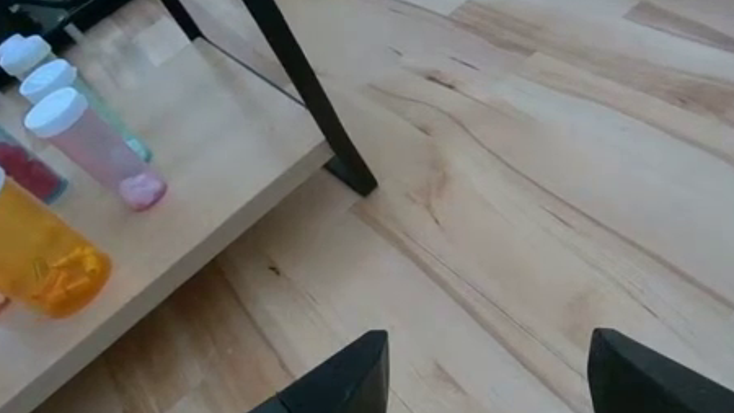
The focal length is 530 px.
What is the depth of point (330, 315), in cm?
25.7
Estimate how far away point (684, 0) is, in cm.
30.9
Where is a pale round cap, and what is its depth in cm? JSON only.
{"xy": [53, 77], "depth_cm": 25.9}
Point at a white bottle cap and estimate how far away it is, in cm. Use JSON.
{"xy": [53, 115], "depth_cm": 23.6}
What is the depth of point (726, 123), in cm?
25.1
